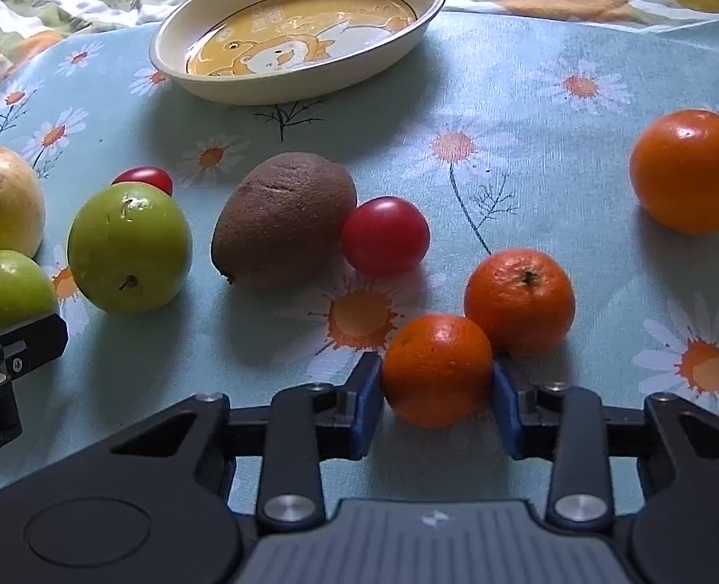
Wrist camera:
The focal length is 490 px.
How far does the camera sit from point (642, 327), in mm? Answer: 167 millimetres
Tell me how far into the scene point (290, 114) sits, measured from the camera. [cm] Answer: 27 centimetres
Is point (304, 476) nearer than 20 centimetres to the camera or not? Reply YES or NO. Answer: YES
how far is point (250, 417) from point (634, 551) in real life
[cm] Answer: 7 centimetres
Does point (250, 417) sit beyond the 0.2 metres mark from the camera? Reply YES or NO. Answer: NO
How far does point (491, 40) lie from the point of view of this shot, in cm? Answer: 29 centimetres
